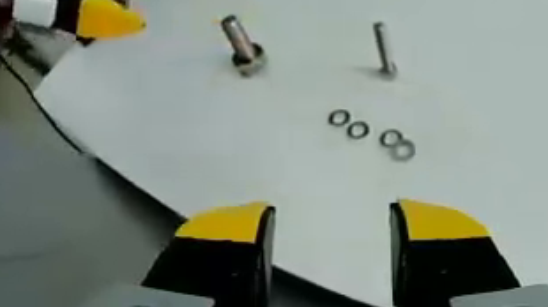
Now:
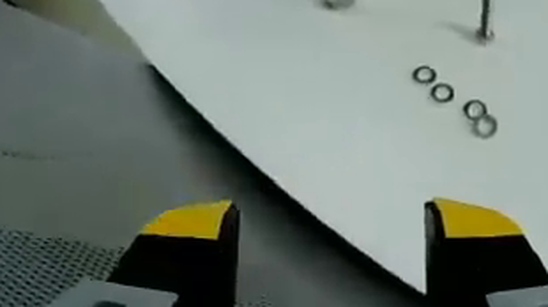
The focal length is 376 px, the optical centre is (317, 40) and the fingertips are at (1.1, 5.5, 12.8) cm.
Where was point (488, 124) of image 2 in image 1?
[406, 148]
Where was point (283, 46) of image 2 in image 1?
[207, 119]
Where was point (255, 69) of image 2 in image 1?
[186, 145]
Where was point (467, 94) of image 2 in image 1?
[381, 126]
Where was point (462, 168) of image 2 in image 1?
[389, 190]
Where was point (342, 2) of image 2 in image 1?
[253, 69]
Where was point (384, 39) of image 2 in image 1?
[297, 94]
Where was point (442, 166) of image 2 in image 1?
[371, 192]
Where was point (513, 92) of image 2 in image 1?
[424, 116]
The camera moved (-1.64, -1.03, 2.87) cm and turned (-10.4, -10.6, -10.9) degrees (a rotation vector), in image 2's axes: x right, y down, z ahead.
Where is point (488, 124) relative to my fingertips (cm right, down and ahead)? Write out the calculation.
Match in image 1: (406, 148)
Lens distortion: too large to triangulate
Depth by eye ≈ 25.3 cm
Right of the camera ≈ 12.7 cm
Down from the camera ≈ 6.2 cm
From the fingertips = (right, down, depth) − fingertips = (12.7, 6.2, 25.3) − (1.1, 5.5, 12.8) = (11.6, 0.7, 12.5) cm
Between the fingers? no
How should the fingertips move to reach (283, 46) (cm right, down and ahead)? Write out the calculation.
Match in image 1: (207, 119)
Lens distortion: too large to triangulate
Depth by eye ≈ 36.3 cm
Right of the camera = (x − centre x) × depth ÷ focal length = (283 − 317) × 36.3 ÷ 376 = -3.3 cm
Down from the camera = (y − centre y) × depth ÷ focal length = (46 − 40) × 36.3 ÷ 376 = 0.6 cm
From the fingertips = (right, down, depth) − fingertips = (-3.3, 0.6, 36.3) − (1.1, 5.5, 12.8) = (-4.4, -4.9, 23.5) cm
Between the fingers? no
